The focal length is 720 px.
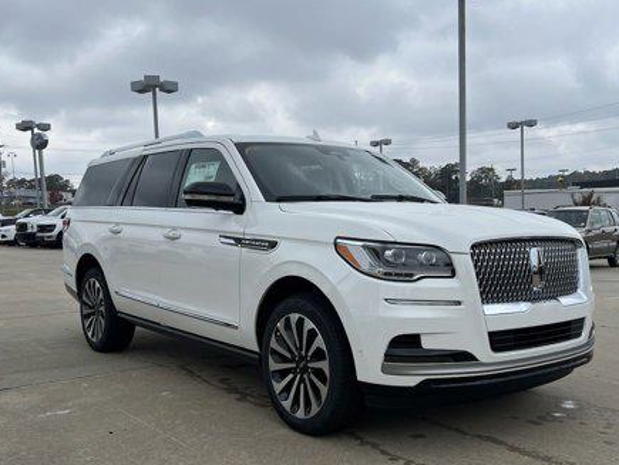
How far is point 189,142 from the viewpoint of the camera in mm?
5968

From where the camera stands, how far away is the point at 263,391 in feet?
18.1

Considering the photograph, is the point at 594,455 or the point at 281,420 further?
the point at 281,420

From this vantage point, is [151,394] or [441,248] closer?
[441,248]

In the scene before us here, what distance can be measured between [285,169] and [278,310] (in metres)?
1.19

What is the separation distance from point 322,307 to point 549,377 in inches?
56.5

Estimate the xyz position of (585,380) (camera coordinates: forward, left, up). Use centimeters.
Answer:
(576, -228, -122)

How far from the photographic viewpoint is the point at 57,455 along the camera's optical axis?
4.22 meters

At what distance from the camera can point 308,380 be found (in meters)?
4.38

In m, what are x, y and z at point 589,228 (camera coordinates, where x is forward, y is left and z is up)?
(18.37, -7.32, 0.12)

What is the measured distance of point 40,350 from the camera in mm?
7402

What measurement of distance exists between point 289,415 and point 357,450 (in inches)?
21.6

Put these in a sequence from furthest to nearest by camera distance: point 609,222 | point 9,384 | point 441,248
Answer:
point 609,222 > point 9,384 > point 441,248

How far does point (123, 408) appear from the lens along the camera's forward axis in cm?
516

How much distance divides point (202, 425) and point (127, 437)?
0.48m

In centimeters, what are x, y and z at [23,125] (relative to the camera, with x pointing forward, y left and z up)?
(3702, 1411, 524)

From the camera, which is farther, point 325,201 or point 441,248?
point 325,201

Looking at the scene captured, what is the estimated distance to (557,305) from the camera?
4299 millimetres

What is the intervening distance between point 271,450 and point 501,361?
144cm

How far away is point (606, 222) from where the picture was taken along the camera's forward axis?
759 inches

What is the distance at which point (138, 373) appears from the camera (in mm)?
6245

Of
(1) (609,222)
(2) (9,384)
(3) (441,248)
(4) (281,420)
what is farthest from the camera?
(1) (609,222)

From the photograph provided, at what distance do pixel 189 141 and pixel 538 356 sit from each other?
330cm
